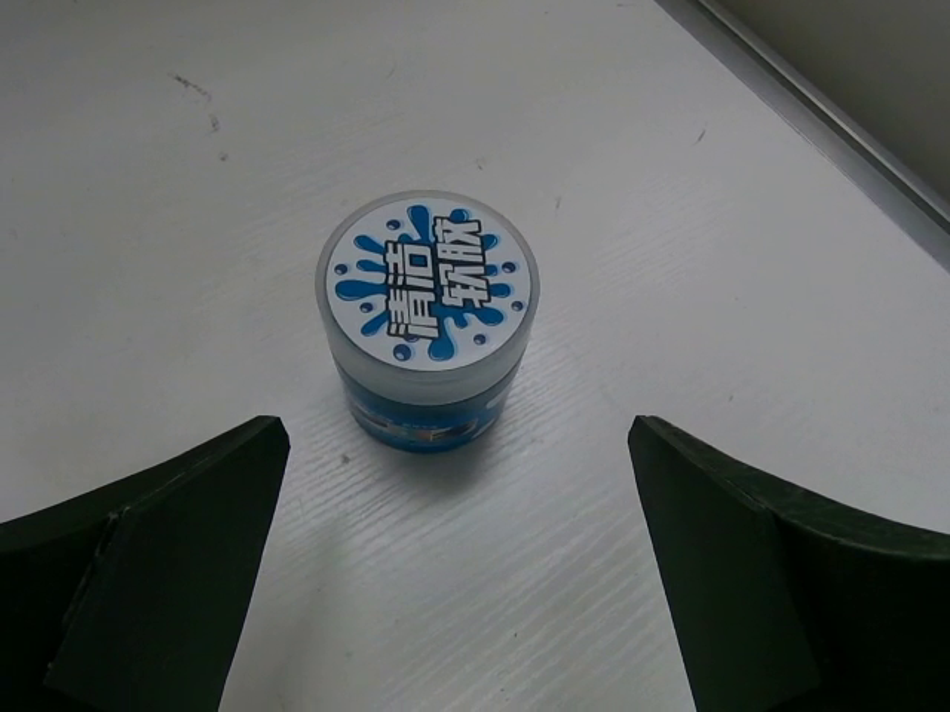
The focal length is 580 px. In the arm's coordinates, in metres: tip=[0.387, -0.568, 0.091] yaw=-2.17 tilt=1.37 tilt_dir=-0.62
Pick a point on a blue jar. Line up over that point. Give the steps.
Blue jar: pixel (426, 278)
Spot straight below the gripper: (442, 495)
Offset right in the image ~ -0.009 m
Offset up in the image ~ 0.042 m
Image right, in the arm's axes = (cos(yaw), sin(yaw)) = (cos(-2.17), sin(-2.17)) = (-0.564, -0.826)
Image up, in the arm's axes = (-sin(yaw), cos(yaw)) = (0.826, -0.564)
Move = offset right * image right + offset up * image up = -0.009 * (-0.564, -0.826) + 0.042 * (0.826, -0.564) = (0.040, -0.016) m
Goal = tip + move = (0.387, -0.568) + (0.040, -0.016) = (0.427, -0.584) m
Length of the move = sqrt(0.040**2 + (-0.016)**2) = 0.043 m
Already lined up (within 0.02 m)? 0.043 >= 0.02, so no
